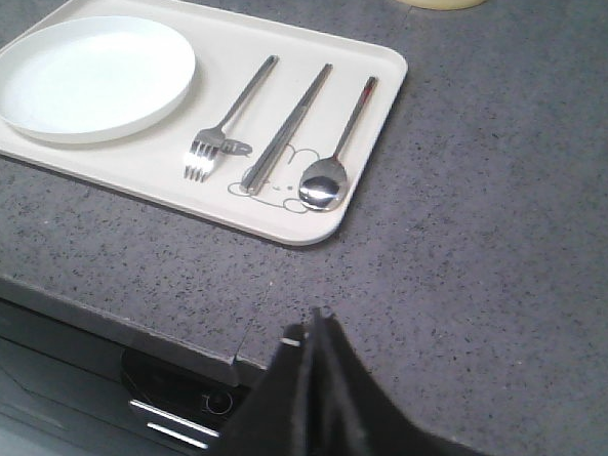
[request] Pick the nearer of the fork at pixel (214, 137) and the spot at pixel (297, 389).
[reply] The spot at pixel (297, 389) is the nearer one.
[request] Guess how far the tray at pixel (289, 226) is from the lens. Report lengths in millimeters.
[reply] Looks like 376 millimeters.
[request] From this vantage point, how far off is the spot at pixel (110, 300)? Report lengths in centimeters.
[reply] It's about 33.5 centimeters away.
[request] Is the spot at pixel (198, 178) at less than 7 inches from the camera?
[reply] No
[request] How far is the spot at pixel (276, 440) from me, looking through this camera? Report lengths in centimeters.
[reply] Maybe 7.0 centimeters.
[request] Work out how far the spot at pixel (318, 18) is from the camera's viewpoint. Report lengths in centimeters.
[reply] 57.4 centimeters or so.
